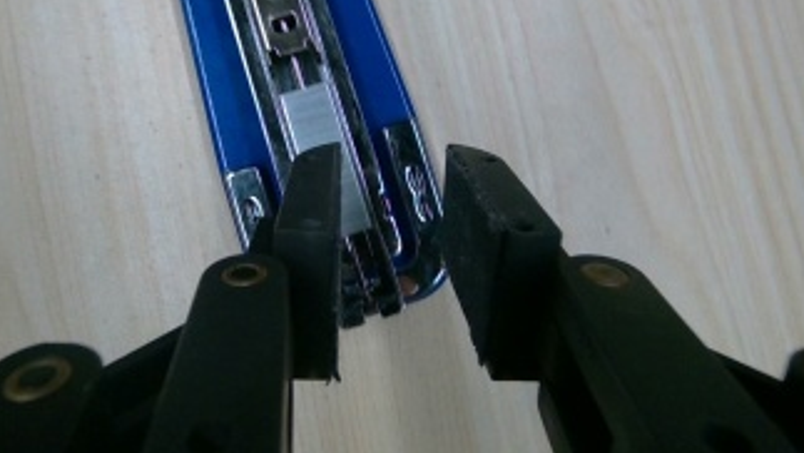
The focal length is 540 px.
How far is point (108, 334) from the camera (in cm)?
15.4
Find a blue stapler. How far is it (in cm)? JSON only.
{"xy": [294, 63], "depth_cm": 13.3}
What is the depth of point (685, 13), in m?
0.168
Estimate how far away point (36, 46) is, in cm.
15.8
